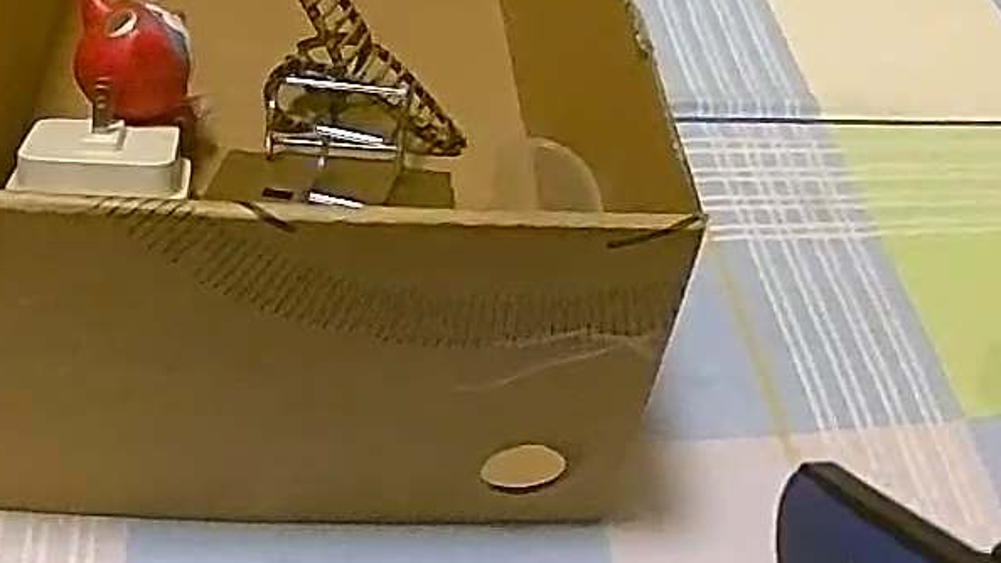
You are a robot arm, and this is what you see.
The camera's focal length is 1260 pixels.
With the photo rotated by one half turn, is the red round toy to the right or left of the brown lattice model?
right
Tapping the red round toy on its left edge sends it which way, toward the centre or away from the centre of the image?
toward the centre
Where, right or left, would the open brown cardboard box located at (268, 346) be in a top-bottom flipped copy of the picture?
left
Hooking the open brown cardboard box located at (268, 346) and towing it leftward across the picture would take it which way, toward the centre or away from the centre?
away from the centre
